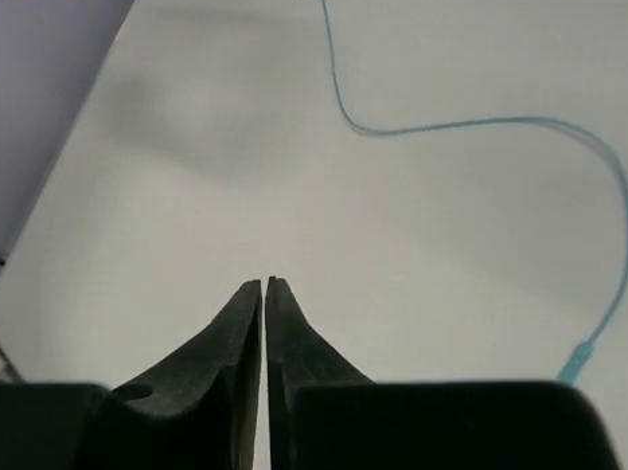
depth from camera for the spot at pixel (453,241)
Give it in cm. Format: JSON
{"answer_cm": 34.8}

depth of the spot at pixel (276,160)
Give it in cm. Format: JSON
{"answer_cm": 45.2}

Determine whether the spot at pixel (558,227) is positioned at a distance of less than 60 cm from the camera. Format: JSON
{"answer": true}

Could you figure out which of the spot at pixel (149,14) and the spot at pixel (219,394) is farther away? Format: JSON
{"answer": "spot at pixel (149,14)"}

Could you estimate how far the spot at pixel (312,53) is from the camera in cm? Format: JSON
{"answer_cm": 46.7}

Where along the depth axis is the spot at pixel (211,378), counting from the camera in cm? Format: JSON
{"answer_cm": 8.0}

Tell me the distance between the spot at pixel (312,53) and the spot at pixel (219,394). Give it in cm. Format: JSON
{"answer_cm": 43.4}

